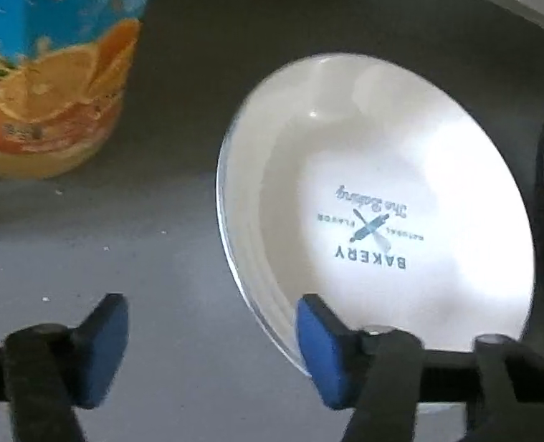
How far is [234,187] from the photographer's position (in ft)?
0.692

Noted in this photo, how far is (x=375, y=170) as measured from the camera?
272 millimetres

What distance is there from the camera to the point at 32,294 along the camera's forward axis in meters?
0.191

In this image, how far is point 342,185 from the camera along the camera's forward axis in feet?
0.855

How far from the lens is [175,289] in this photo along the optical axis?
21.6cm

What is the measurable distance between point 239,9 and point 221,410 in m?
0.215

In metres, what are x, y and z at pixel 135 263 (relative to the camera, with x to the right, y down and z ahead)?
(-0.056, 0.018, 0.213)

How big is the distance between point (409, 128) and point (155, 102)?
0.135 metres

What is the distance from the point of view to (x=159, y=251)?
8.63 inches

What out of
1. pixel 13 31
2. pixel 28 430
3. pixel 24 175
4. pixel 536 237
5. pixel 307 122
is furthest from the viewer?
pixel 536 237

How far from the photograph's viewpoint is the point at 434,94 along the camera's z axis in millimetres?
275

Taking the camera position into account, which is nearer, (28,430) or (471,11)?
(28,430)

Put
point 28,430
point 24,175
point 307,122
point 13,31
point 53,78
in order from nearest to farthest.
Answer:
point 28,430, point 13,31, point 53,78, point 24,175, point 307,122

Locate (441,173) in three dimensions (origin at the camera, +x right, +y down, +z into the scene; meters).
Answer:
(0.094, -0.025, 0.281)

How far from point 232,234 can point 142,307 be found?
0.157 ft

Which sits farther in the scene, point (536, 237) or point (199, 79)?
point (536, 237)

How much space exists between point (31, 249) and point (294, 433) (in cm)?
13.3

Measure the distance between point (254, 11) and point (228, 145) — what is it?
0.122m

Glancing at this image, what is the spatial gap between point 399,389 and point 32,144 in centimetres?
14.9

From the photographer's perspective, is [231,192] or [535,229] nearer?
[231,192]

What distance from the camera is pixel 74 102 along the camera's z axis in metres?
0.161

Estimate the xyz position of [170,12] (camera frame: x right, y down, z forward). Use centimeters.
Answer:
(-5.4, -11.3, 26.9)

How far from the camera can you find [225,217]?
0.199 m
